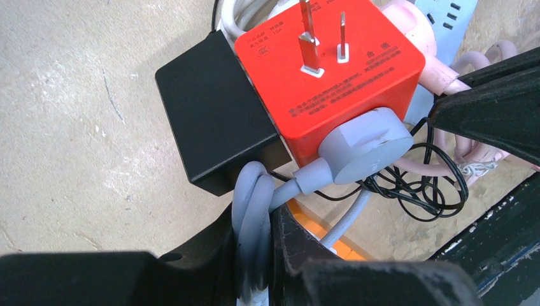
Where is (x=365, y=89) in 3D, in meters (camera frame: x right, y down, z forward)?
(0.033, -0.024, 0.101)

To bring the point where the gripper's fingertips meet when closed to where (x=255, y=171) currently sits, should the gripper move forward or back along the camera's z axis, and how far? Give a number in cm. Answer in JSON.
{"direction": "back", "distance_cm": 3.9}

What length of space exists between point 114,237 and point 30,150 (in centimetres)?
7.8

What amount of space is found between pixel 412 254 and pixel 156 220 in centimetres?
22.2

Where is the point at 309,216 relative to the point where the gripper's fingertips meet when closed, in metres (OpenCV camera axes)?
(0.036, 0.024, 0.071)

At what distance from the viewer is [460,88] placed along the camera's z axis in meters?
0.114

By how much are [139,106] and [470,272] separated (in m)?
0.325

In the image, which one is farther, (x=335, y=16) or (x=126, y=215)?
(x=126, y=215)

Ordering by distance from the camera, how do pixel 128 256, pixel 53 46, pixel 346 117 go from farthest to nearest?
pixel 53 46, pixel 346 117, pixel 128 256

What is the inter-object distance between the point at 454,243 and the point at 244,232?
0.243m

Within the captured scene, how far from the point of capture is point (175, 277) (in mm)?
42

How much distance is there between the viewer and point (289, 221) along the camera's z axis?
10.7cm

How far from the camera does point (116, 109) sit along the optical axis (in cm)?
17.7

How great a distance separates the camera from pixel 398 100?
4.29 inches

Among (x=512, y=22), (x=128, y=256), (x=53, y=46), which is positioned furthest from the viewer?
(x=512, y=22)

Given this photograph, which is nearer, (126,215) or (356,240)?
(126,215)

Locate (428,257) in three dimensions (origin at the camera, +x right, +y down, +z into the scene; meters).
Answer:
(0.144, 0.095, 0.253)

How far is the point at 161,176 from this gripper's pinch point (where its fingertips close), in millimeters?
84

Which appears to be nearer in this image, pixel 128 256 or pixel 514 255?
pixel 128 256

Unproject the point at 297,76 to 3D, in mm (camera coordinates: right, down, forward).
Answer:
(9, -31, 109)

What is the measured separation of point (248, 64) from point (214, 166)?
0.045 metres

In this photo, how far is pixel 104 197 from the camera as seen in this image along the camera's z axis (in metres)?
0.187

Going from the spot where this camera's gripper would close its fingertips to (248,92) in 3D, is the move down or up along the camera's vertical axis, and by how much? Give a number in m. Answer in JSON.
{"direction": "up", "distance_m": 0.053}

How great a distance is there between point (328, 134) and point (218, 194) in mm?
61

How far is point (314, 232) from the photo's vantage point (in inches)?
8.30

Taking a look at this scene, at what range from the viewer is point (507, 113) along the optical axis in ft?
0.345

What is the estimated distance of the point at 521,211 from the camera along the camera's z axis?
25.8 centimetres
